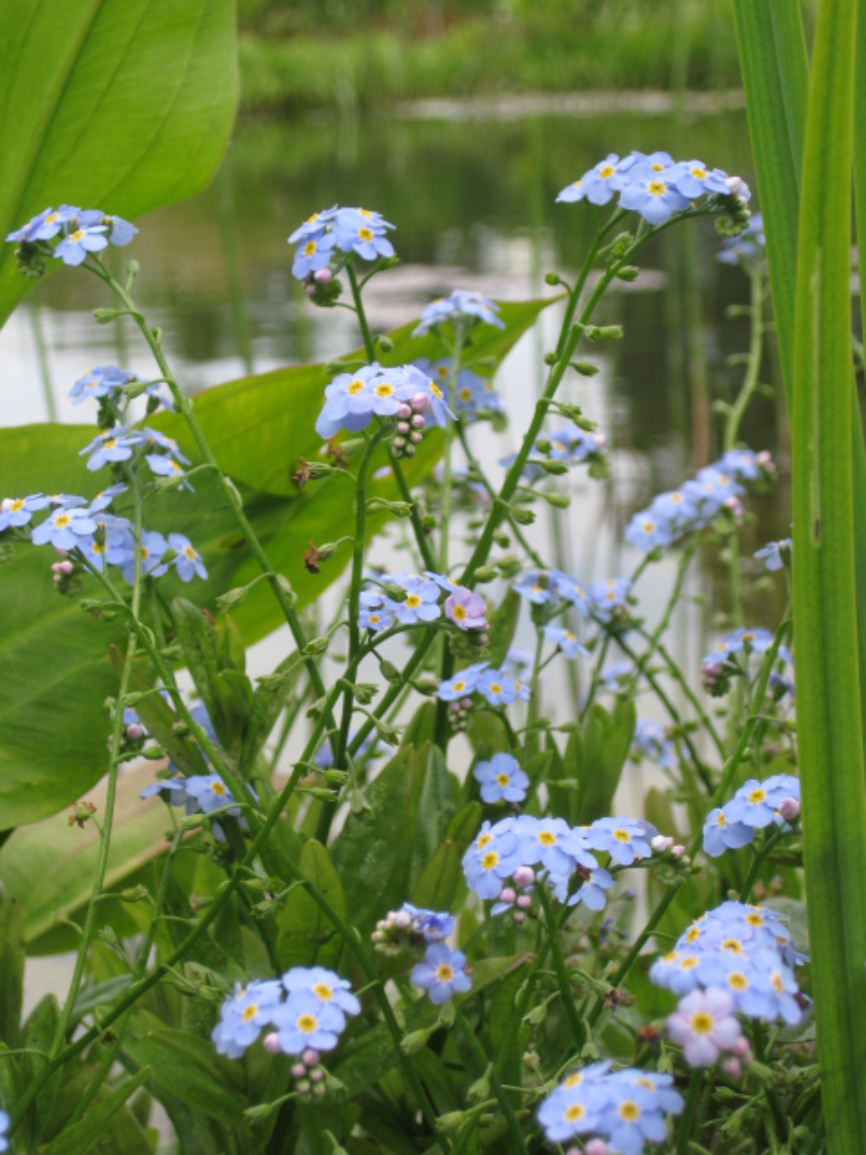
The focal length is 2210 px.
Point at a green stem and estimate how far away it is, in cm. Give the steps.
Location: (561, 968)
Endpoints: (540, 883), (580, 1049)
Size in the image = √((580 - 540)² + (1049 - 883)²) = 171 px
Actual size ≈ 2.8 cm
Distance from the camera = focal length · actual size / size in the image = 2210 · 2.8 / 171 = 36.2 cm
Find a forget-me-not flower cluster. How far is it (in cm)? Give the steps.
Location: (652, 184)
Endpoints: (563, 188), (744, 184)
Size in the image = √((744 - 563)² + (188 - 184)²) = 181 px
Actual size ≈ 3.2 cm
Distance from the camera = focal length · actual size / size in the image = 2210 · 3.2 / 181 = 39.1 cm
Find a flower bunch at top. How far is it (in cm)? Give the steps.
Location: (554, 856)
Endpoints: (464, 863), (650, 847)
Size in the image = √((650 - 464)² + (863 - 847)²) = 187 px
Actual size ≈ 2.9 cm
Distance from the camera = focal length · actual size / size in the image = 2210 · 2.9 / 187 = 34.3 cm
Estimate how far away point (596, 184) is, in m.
0.396
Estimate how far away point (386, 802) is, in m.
0.403
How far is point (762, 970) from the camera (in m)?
0.307
